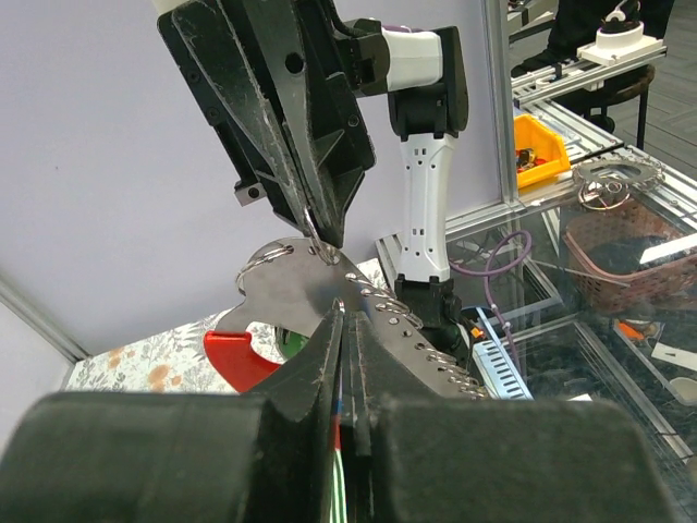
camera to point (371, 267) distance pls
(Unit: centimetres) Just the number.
87
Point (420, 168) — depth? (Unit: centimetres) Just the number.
55
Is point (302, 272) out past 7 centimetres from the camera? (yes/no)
Yes
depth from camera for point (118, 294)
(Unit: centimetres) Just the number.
90
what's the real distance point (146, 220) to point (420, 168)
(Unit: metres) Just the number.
0.56
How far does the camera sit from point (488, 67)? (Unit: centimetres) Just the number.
72
